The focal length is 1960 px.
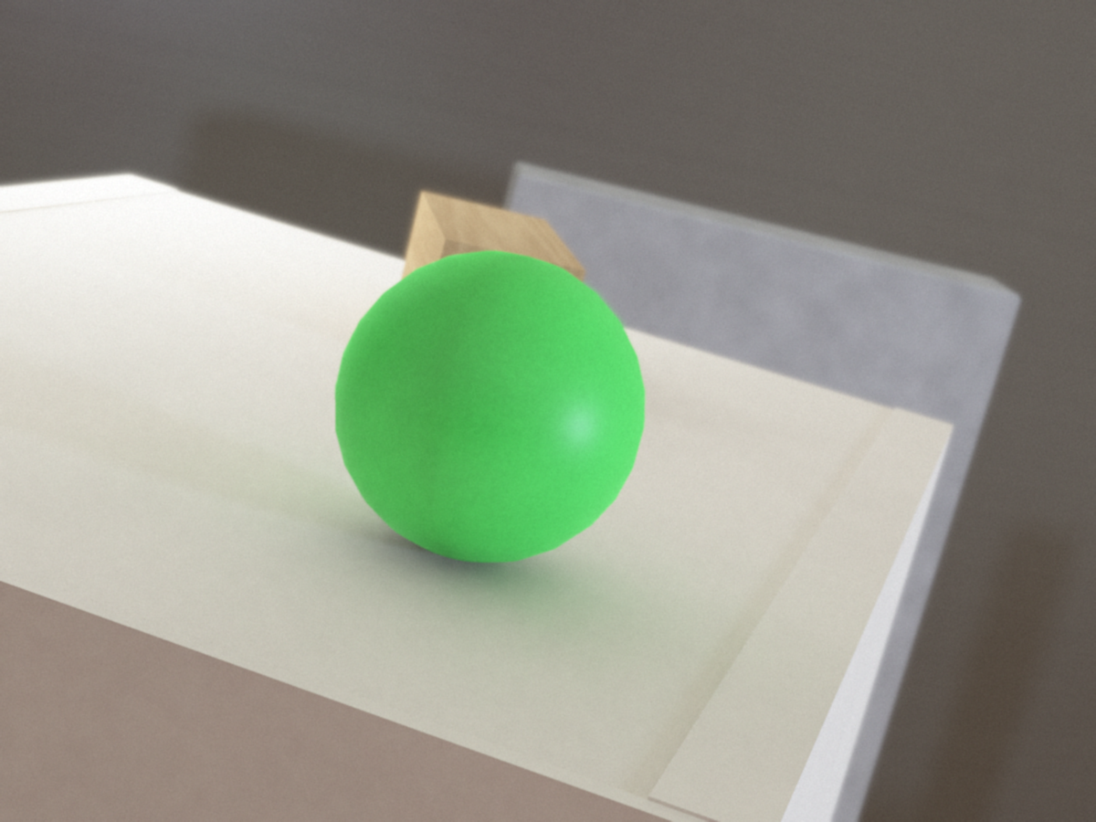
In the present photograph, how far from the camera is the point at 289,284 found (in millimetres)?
479

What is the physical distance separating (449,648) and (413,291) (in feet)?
0.183

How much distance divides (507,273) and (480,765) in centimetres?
8.3

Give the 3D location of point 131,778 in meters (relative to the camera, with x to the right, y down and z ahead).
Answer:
(-0.054, 0.047, 0.253)

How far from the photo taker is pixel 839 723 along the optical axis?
350mm

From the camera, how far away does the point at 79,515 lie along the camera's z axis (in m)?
0.284

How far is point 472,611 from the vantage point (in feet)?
0.940

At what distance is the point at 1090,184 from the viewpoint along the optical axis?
3771 millimetres

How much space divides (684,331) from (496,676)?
2.158 meters

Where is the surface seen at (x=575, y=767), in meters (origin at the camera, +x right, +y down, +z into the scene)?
(0.003, 0.044, 0.242)

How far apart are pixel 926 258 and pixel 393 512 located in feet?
11.388

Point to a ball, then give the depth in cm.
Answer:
[490,406], 28.2 cm

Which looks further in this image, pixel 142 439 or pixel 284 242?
pixel 284 242

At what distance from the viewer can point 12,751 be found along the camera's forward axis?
10.11 inches

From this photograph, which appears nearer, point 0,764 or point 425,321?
point 0,764

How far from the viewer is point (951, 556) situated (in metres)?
3.926

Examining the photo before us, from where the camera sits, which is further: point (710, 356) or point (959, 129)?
point (959, 129)

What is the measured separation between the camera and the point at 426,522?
29.1 cm
